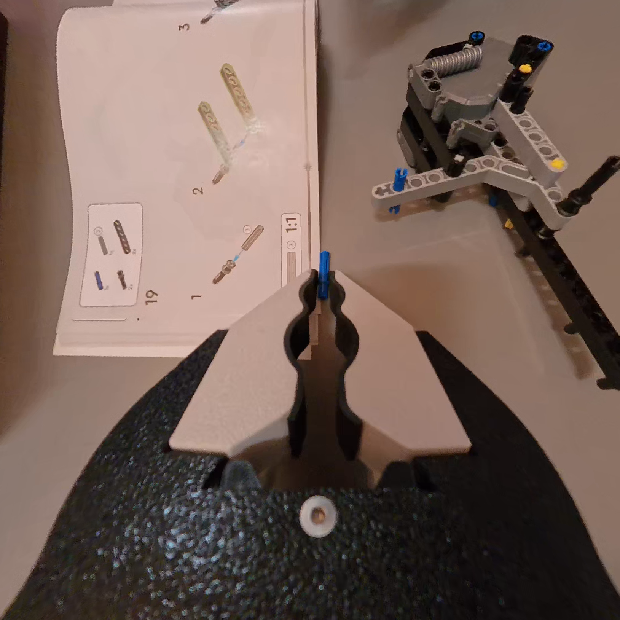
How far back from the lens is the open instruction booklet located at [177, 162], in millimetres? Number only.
163
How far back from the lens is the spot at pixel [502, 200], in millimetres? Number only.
144
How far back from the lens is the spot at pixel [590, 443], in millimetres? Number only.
129
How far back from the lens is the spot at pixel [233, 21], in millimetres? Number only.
150
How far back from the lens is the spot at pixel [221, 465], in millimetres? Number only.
63
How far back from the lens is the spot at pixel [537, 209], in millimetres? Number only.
124
